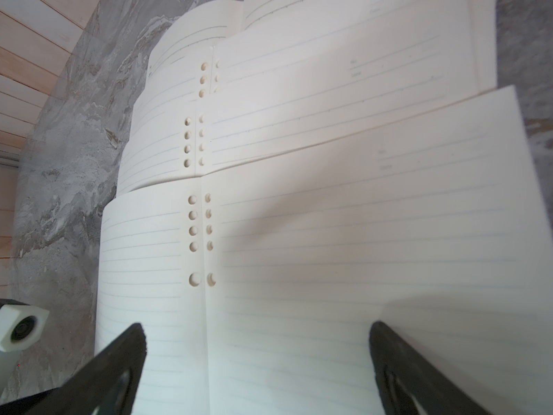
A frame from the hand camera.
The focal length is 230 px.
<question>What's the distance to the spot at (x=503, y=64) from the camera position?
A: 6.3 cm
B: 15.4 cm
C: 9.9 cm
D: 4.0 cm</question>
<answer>C: 9.9 cm</answer>
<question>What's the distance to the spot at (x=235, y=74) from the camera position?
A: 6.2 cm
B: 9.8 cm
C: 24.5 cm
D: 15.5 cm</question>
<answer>D: 15.5 cm</answer>
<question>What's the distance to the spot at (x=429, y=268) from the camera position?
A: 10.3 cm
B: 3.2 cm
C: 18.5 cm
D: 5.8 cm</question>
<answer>A: 10.3 cm</answer>
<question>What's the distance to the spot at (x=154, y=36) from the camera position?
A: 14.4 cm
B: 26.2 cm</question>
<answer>B: 26.2 cm</answer>
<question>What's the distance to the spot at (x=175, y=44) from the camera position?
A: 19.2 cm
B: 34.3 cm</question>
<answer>A: 19.2 cm</answer>
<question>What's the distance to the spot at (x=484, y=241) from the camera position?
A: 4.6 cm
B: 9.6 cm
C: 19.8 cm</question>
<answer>B: 9.6 cm</answer>
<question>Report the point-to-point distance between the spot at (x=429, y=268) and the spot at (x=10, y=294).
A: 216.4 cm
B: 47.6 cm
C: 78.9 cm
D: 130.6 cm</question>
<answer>C: 78.9 cm</answer>
